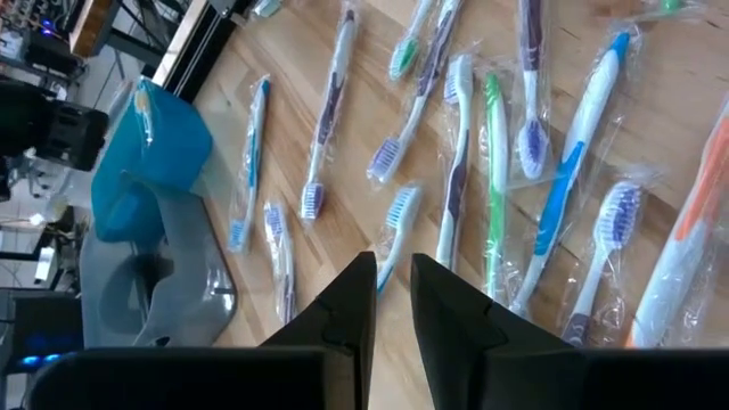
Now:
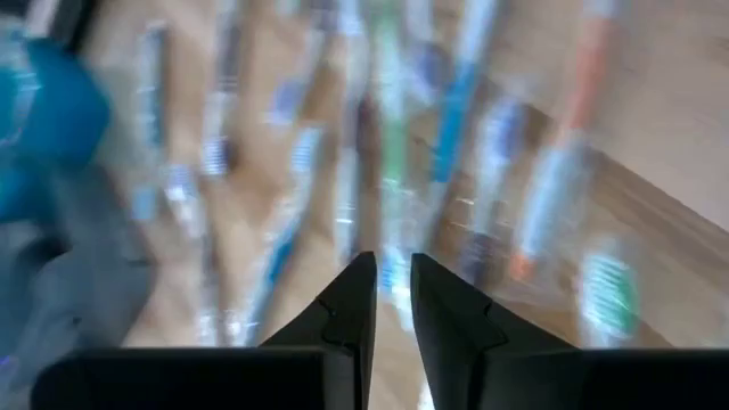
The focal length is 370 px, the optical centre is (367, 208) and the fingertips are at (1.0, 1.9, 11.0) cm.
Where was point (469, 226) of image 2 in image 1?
[573, 304]
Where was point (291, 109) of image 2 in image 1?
[387, 166]
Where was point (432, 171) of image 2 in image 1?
[532, 243]
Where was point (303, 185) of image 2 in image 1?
[394, 238]
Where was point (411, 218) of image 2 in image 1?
[509, 289]
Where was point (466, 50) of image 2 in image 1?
[577, 130]
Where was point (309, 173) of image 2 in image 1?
[401, 228]
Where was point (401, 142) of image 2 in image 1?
[502, 210]
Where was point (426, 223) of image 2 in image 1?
[525, 296]
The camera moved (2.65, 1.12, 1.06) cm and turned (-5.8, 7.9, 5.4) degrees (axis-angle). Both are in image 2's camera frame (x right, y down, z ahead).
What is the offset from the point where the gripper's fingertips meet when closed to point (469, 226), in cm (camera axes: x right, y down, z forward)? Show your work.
Match in image 1: (573, 304)
Lens distortion: small
With the camera's turn undone = (573, 304) rotated by (5.8, -7.9, -5.4) degrees = (513, 244)
Parallax in x = 513 - 469 = 44 px
Pixels from centre = 513 - 367 = 146 px
Depth = (focal length * move right - pixels from centre * move ahead) / parallax = (370 * 2.65 - 146 * 1.06) / 44 = (980.5 - 154.76) / 44 = 825.74 / 44 = 18.8 cm
Right of the camera = (x - centre x) * depth / focal length = (469 - 367) * 18.8 / 370 = 5.2 cm
Down from the camera = (y - centre y) * depth / focal length = (226 - 208) * 18.8 / 370 = 0.9 cm
From the fingertips = (right, down, depth) - fingertips = (5.2, 0.9, 18.8) - (1.0, 1.9, 11.0) = (4.2, -1.0, 7.8) cm
Between the fingers? no
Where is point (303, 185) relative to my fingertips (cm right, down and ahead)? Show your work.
Match in image 1: (394, 238)
Lens distortion: small
With the camera's turn undone = (394, 238) rotated by (5.8, -7.9, -5.4) degrees = (344, 200)
Parallax in x = 344 - 303 = 41 px
Pixels from centre = 344 - 367 = -23 px
Depth = (focal length * move right - pixels from centre * move ahead) / parallax = (370 * 2.65 - (-23) * 1.06) / 41 = (980.5 - (-24.38)) / 41 = 1004.88 / 41 = 24.5 cm
Right of the camera = (x - centre x) * depth / focal length = (303 - 367) * 24.5 / 370 = -4.2 cm
Down from the camera = (y - centre y) * depth / focal length = (185 - 208) * 24.5 / 370 = -1.5 cm
From the fingertips = (right, down, depth) - fingertips = (-4.2, -1.5, 24.5) - (1.0, 1.9, 11.0) = (-5.2, -3.4, 13.5) cm
Between the fingers? no
